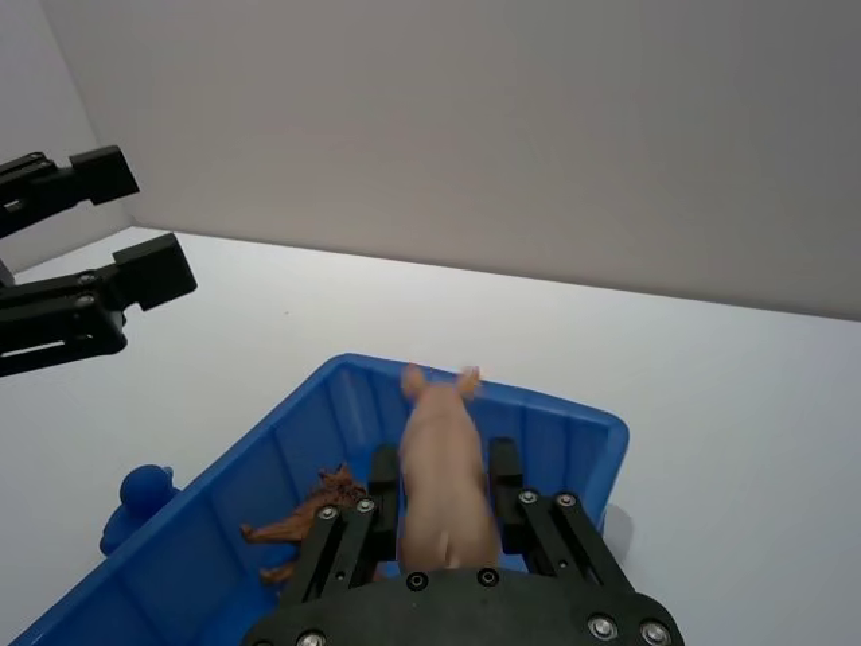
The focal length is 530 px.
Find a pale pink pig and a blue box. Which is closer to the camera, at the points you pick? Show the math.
Pale pink pig: at (443, 471), depth ≈ 15.1 cm
Blue box: at (303, 431), depth ≈ 30.0 cm
Comparison: 15.1 < 30.0
Closer to the camera: pale pink pig
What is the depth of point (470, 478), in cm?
15.0
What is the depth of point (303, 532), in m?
0.262
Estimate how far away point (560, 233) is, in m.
0.510
